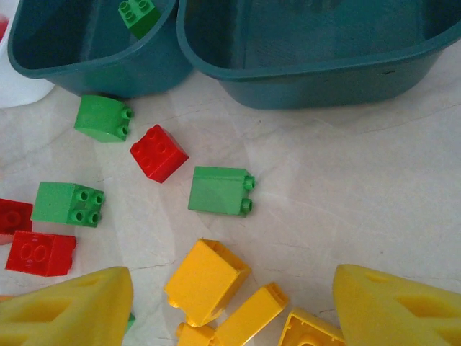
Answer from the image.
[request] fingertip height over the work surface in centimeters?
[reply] 9.7
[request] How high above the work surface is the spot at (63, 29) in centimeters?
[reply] 2.9
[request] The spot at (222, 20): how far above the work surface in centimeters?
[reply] 2.1
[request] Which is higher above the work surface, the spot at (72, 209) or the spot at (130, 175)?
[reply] spot at (72, 209)
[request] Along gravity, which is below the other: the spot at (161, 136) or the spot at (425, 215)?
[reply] spot at (425, 215)
